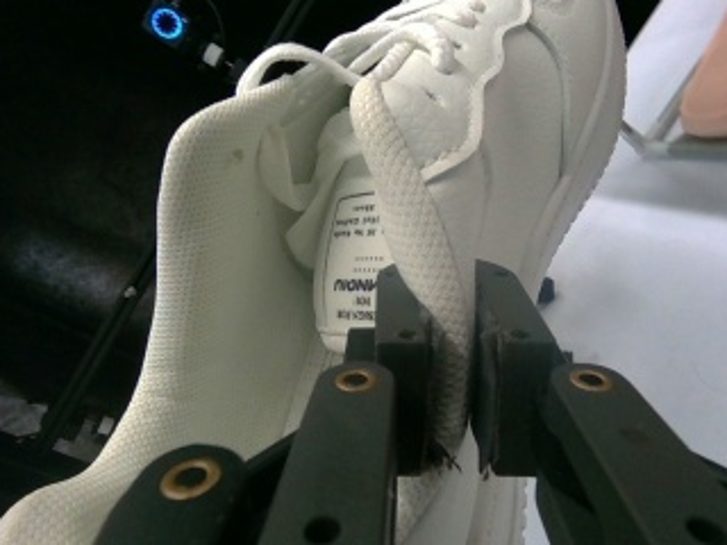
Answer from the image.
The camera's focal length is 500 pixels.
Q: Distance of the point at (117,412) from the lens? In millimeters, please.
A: 1252 mm
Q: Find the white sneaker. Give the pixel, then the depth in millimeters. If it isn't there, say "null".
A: (419,228), 88 mm
